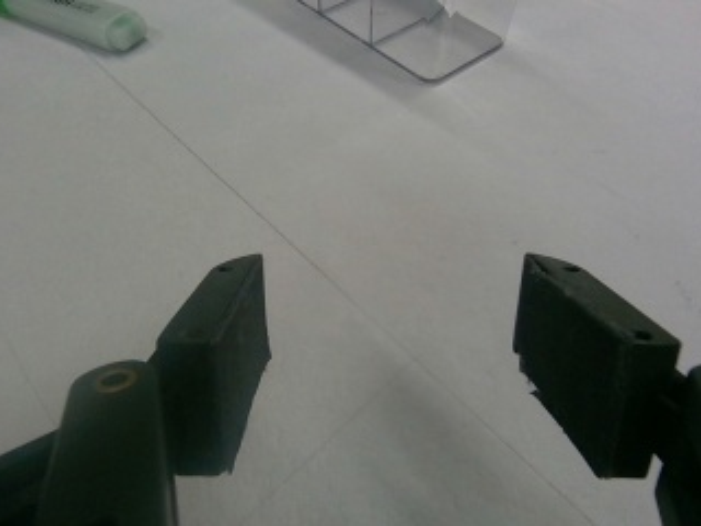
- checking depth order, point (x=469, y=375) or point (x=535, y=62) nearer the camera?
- point (x=469, y=375)
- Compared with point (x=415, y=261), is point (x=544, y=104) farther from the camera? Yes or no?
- yes
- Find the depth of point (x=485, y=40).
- approx. 9.5 inches
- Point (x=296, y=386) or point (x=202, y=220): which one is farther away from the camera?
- point (x=202, y=220)
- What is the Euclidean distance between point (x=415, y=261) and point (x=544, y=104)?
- approx. 4.4 inches
